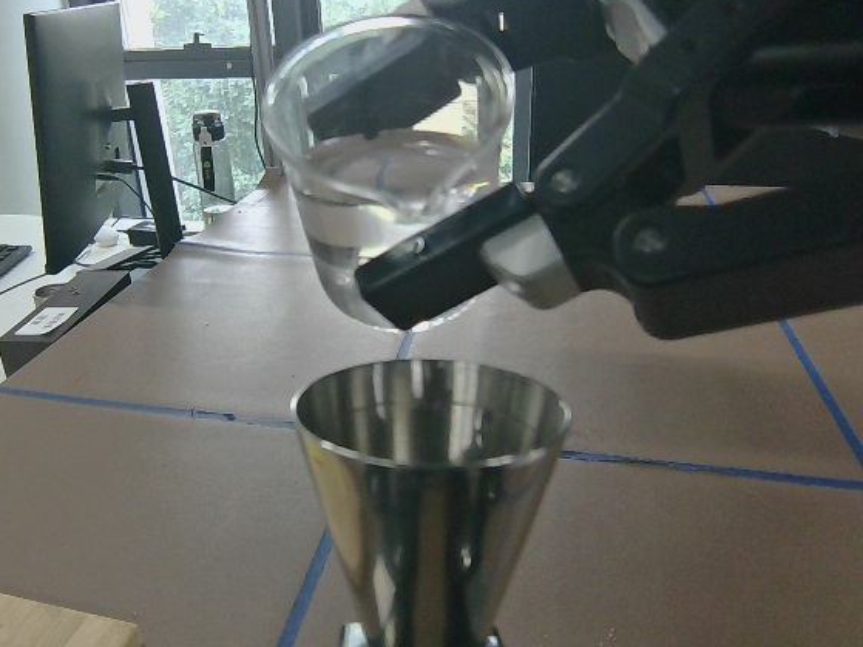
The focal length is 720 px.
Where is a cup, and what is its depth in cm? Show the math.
Position in the image: (388, 110)
Opposite edges: (305, 236), (462, 26)
Apparent size = √((462 - 305)² + (236 - 26)²) = 262 px
Physical size ≈ 5.8 cm
Depth = focal length · physical size / apparent size = 720 · 5.8 / 262 = 15.9 cm
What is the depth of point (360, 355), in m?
0.77
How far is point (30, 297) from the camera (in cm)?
118.8
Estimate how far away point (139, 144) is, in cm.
113.1
